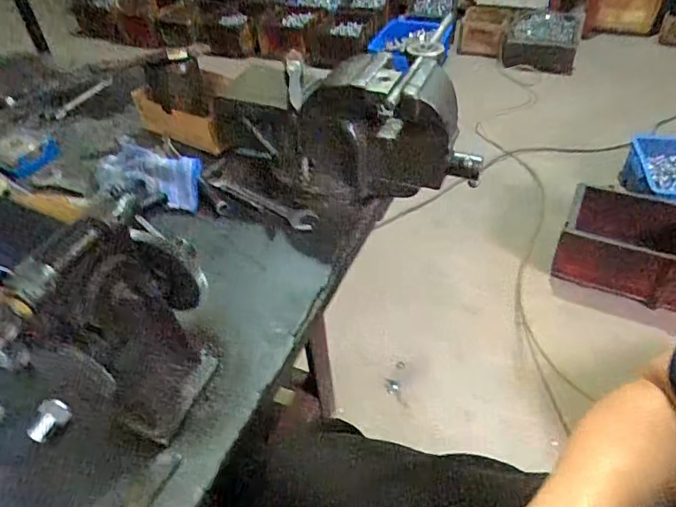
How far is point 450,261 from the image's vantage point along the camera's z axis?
52.41 inches

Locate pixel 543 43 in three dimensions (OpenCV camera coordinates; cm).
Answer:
(104.5, -106.6, 249.1)

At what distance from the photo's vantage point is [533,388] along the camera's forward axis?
1.11m

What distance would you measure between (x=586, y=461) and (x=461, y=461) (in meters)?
0.18

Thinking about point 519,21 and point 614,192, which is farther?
point 519,21

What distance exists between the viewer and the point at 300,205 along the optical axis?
62.8cm

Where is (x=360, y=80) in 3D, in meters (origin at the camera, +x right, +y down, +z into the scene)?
(0.025, -0.185, 0.536)

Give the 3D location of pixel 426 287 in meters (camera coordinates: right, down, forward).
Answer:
(0.226, 0.087, 1.270)

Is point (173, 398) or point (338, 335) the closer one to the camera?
point (173, 398)

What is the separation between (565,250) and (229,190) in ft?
3.09

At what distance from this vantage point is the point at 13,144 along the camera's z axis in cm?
70.4

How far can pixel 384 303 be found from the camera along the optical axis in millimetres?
1191

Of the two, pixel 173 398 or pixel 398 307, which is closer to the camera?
pixel 173 398

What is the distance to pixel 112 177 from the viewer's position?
62.9cm

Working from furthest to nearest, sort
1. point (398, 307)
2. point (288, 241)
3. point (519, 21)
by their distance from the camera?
point (519, 21), point (398, 307), point (288, 241)

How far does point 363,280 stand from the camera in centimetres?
118.9

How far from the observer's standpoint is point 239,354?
1.525ft

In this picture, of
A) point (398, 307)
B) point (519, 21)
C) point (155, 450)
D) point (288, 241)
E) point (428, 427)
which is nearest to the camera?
point (155, 450)

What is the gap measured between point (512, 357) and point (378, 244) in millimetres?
427

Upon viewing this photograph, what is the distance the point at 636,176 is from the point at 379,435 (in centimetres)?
116.7

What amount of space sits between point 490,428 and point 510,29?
7.248ft

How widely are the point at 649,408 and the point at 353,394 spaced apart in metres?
0.78

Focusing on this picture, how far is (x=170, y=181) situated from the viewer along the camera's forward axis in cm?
63.0
